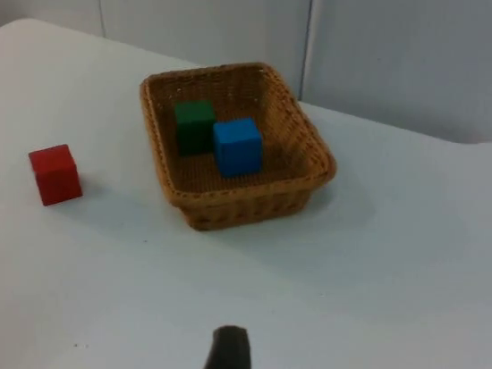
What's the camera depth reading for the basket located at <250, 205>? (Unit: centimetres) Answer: 60
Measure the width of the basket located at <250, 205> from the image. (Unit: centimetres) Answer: 20
